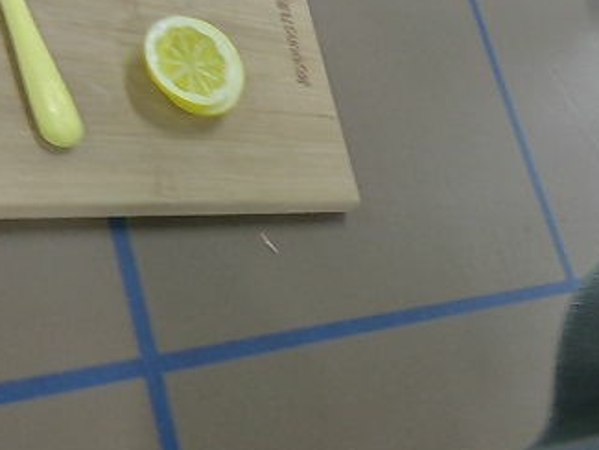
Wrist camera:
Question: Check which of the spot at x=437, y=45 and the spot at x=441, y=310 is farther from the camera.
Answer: The spot at x=437, y=45.

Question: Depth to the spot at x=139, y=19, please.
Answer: Approximately 52.1 centimeters.

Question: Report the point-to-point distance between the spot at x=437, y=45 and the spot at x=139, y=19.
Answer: Approximately 29.0 centimeters.

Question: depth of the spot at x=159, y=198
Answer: Approximately 48.7 centimeters.

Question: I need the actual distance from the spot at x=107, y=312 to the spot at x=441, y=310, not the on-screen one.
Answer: Approximately 24.6 centimeters.

